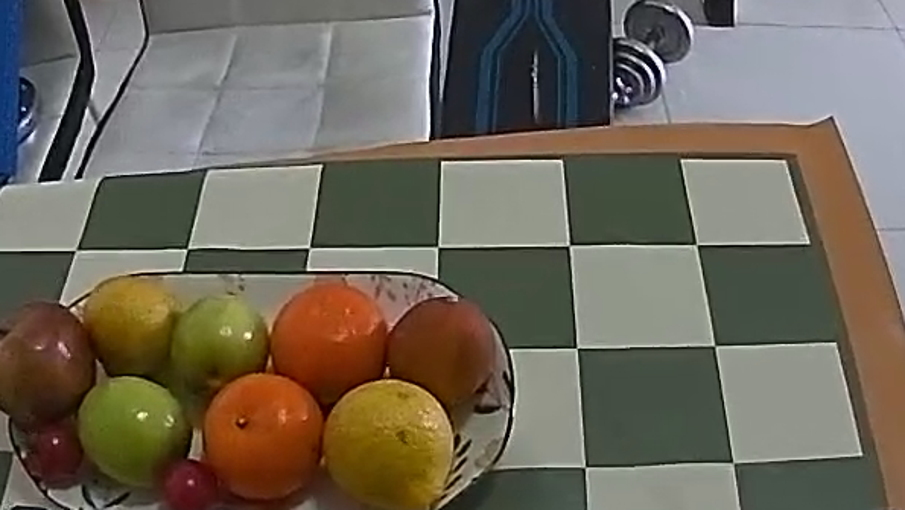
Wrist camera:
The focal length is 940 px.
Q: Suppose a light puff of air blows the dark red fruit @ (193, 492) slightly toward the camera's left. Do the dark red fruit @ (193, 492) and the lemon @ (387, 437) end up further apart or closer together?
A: Further apart
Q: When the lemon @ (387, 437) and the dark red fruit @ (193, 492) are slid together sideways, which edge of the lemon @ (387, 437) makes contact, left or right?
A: Left
